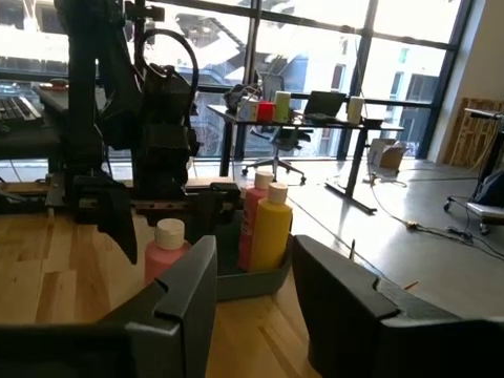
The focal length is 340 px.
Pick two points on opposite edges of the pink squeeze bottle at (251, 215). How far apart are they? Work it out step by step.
Actual span ≈ 16.1 cm
Opposite edges: (238, 265), (263, 171)
Span in pixels = √((263 - 238)² + (265 - 171)²) = 97 px
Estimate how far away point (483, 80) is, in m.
4.656
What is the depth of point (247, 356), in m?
0.394
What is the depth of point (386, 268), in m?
2.222
